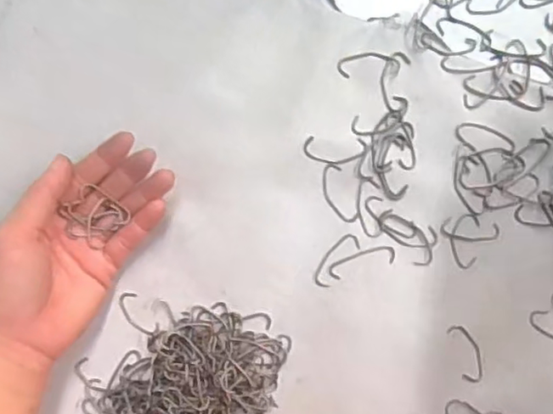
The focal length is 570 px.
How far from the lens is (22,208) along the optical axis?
1.017 ft

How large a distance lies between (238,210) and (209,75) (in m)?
0.093

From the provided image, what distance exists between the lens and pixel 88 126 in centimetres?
37.4

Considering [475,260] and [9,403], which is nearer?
[9,403]

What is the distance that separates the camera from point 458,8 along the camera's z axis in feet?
1.199

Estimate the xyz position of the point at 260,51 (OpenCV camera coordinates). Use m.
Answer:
(-0.011, -0.102, 0.374)

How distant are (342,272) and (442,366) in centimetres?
8.1

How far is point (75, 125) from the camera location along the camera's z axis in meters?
0.374

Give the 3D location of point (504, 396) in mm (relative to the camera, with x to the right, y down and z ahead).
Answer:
(135, 113, 341)

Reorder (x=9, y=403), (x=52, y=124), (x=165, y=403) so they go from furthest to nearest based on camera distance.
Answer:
(x=52, y=124) → (x=165, y=403) → (x=9, y=403)

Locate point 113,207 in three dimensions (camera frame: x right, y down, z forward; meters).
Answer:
(-0.099, 0.000, 0.349)

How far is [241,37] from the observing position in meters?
0.376

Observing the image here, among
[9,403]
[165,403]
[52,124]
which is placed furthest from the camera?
[52,124]

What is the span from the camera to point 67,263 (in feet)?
1.117

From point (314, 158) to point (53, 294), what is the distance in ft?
0.571

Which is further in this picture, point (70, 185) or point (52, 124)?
point (52, 124)

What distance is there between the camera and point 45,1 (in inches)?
14.99

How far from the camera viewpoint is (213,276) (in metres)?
0.359

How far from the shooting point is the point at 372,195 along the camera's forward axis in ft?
1.172

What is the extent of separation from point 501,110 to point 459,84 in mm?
31

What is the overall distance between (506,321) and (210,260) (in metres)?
0.184

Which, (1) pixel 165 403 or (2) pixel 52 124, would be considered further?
(2) pixel 52 124

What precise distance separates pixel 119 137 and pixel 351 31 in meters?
0.161
